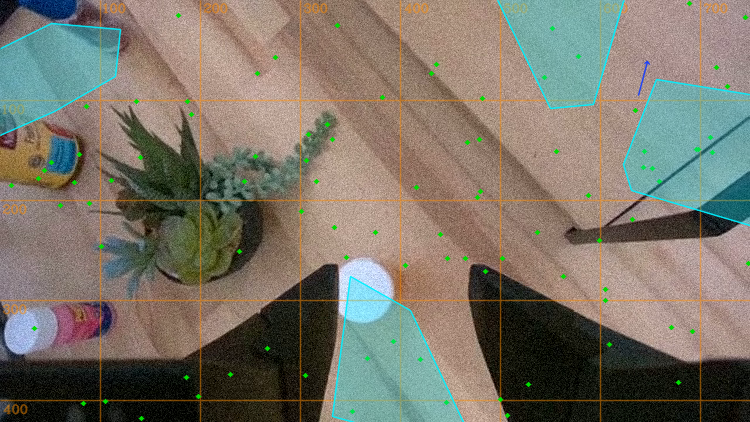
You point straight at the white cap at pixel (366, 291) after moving 16 mm to the left and 90 mm down.
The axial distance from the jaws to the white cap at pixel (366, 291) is 137 mm.
